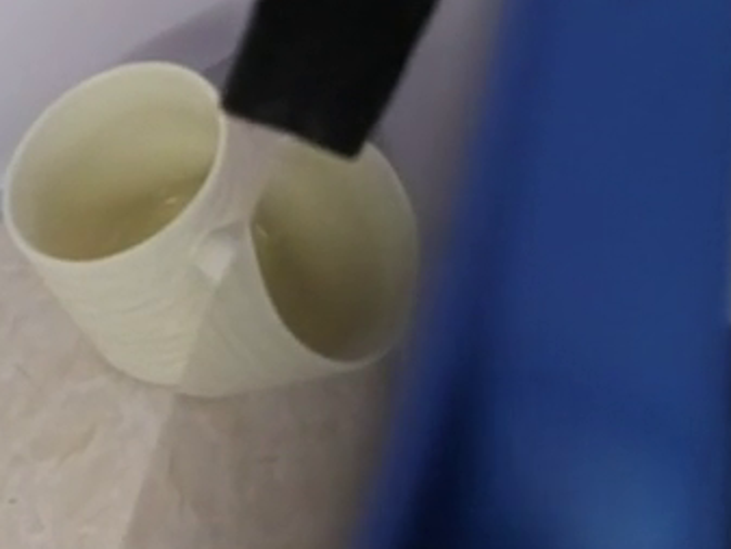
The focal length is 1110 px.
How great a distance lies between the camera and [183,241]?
1.204 ft

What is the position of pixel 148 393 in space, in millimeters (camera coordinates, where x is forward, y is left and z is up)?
(434, 86, -48)

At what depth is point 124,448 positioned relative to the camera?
0.42 metres

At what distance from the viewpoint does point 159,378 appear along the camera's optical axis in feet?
1.41

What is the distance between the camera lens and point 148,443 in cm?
42.1

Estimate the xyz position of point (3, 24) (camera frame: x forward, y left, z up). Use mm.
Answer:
(471, 161, 112)

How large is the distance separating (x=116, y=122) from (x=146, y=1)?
10.6 cm

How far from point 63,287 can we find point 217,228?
6.0 centimetres

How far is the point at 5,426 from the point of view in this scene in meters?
0.44

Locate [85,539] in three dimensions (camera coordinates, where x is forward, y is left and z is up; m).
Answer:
(0.406, 0.106, -0.101)

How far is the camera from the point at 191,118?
1.331 ft

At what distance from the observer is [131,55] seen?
514 mm

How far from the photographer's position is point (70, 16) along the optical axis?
19.05 inches

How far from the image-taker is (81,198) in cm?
42.1
